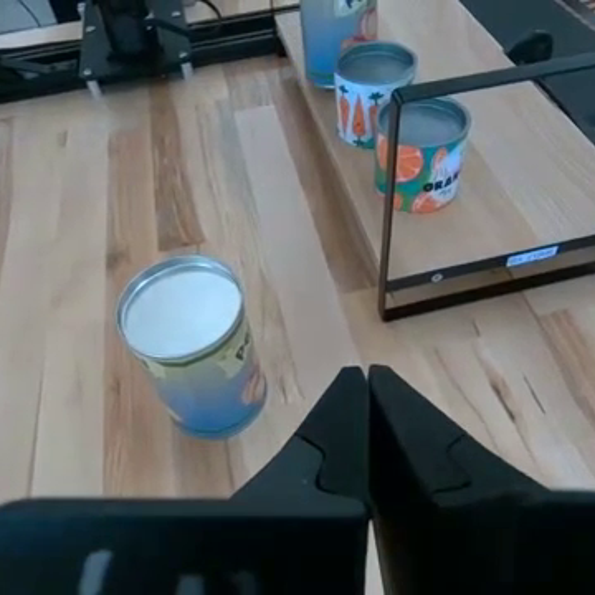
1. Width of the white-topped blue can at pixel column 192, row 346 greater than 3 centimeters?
yes
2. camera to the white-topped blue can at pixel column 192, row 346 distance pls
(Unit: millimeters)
271 millimeters
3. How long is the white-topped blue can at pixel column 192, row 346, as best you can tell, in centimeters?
11.6 centimeters
